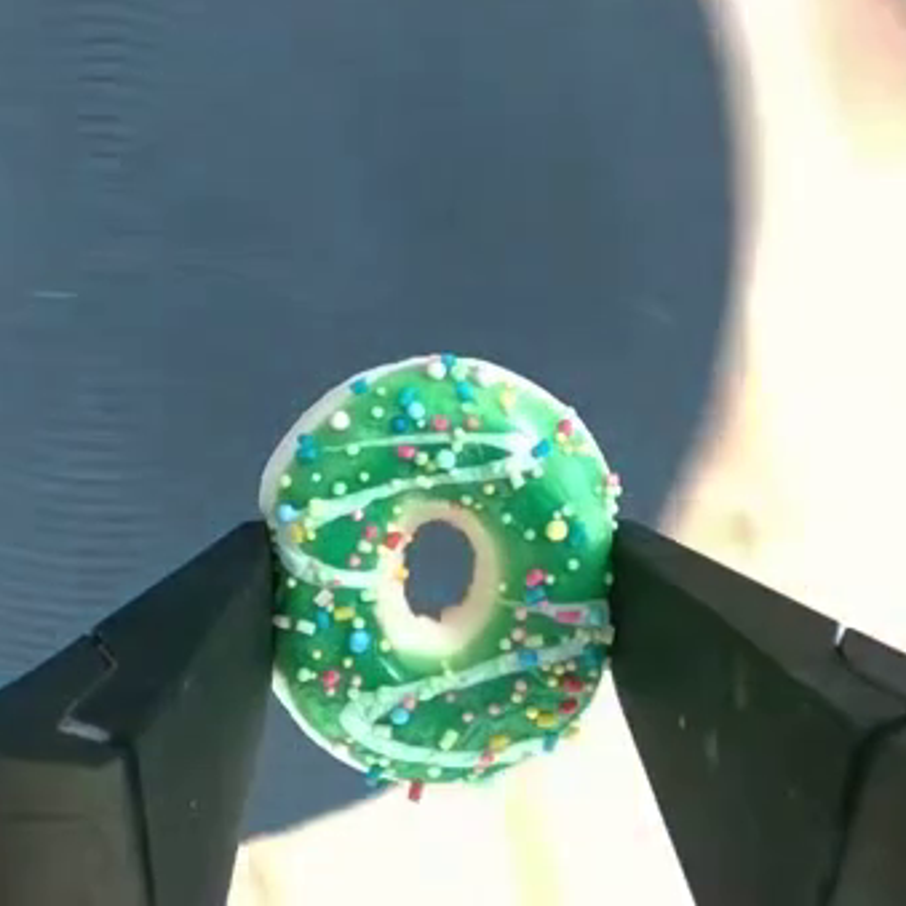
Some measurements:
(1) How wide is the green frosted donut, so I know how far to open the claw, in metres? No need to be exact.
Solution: 0.04 m
